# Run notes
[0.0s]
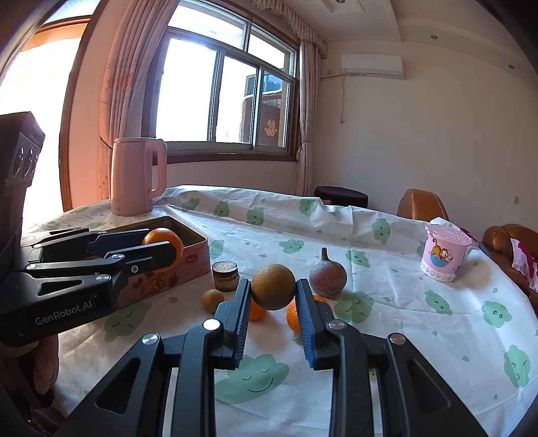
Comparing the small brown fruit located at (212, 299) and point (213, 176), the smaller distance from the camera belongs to the small brown fruit located at (212, 299).
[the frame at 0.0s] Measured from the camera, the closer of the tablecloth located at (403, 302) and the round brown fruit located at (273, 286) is the round brown fruit.
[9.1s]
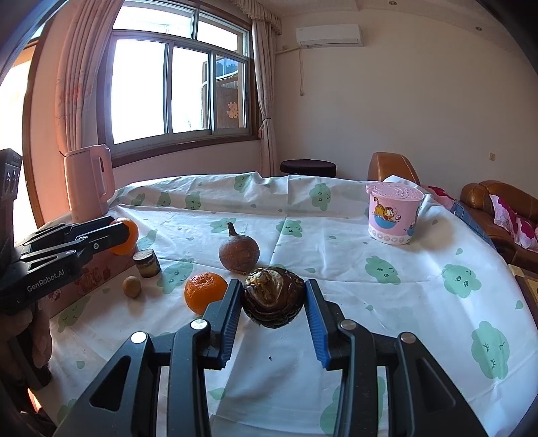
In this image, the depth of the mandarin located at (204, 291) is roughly seven inches.
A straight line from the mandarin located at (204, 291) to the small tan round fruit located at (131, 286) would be four inches long.
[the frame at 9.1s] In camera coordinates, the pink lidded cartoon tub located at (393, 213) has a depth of eleven inches.
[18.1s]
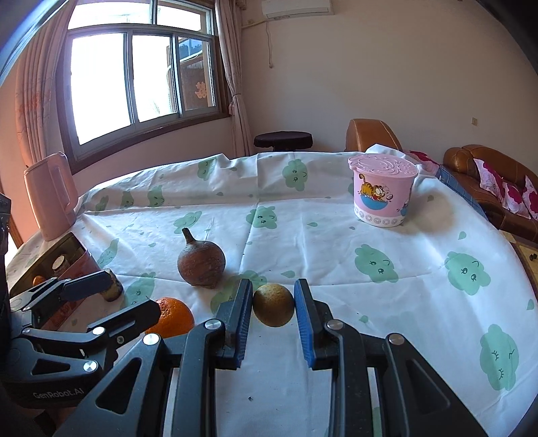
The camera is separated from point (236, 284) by eight inches.
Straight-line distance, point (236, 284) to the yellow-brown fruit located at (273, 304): four inches.
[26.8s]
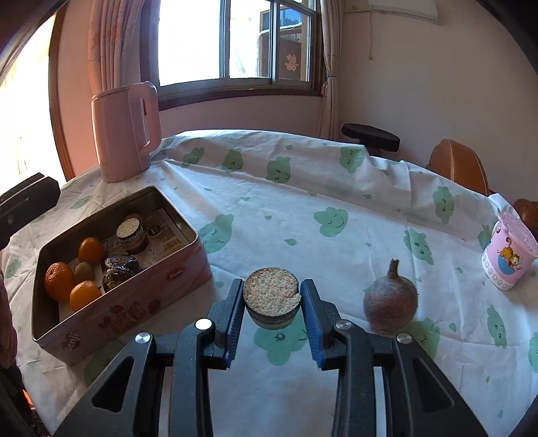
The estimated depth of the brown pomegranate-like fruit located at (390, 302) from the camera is five inches.
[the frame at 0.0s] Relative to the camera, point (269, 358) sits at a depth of six inches.
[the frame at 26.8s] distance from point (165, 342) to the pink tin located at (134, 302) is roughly four inches
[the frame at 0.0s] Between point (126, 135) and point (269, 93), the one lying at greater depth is point (269, 93).
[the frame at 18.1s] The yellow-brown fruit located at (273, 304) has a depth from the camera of four inches.
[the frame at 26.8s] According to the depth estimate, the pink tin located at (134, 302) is five inches from the camera.
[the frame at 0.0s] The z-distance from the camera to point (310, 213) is eighteen inches.
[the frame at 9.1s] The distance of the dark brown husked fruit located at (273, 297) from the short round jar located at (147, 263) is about eight inches.
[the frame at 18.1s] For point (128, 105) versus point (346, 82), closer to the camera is point (128, 105).
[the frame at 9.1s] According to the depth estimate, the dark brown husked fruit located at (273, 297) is four inches from the camera.
